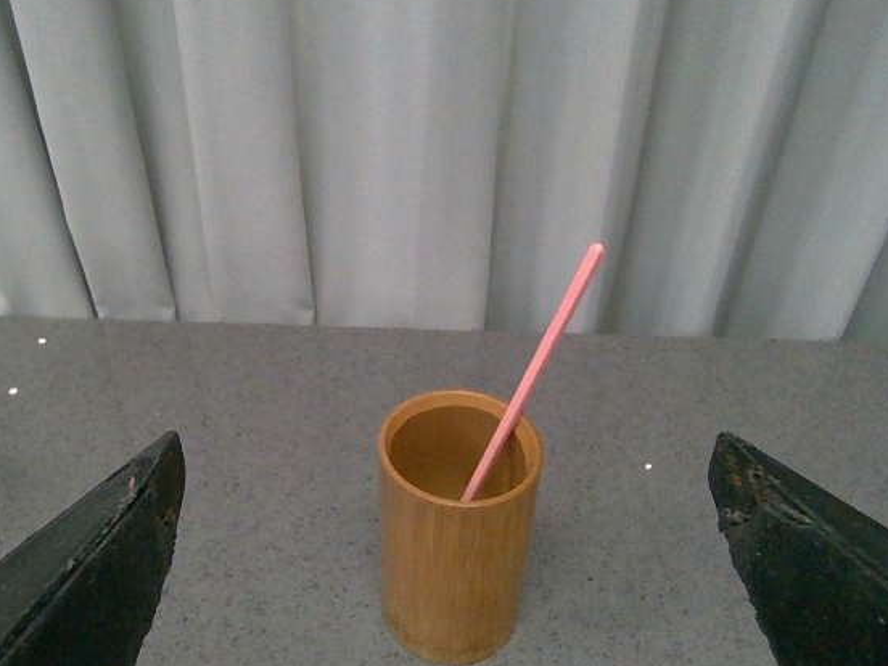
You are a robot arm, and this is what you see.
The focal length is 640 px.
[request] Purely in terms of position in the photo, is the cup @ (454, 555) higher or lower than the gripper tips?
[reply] Lower.
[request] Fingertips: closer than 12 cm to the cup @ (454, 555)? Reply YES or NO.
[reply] NO.
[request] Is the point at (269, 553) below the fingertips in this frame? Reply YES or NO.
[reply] YES.
